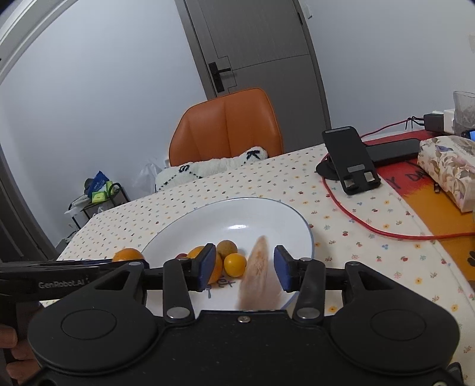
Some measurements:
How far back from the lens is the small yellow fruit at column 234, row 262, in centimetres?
21.9
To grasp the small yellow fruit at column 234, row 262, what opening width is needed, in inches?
0.9
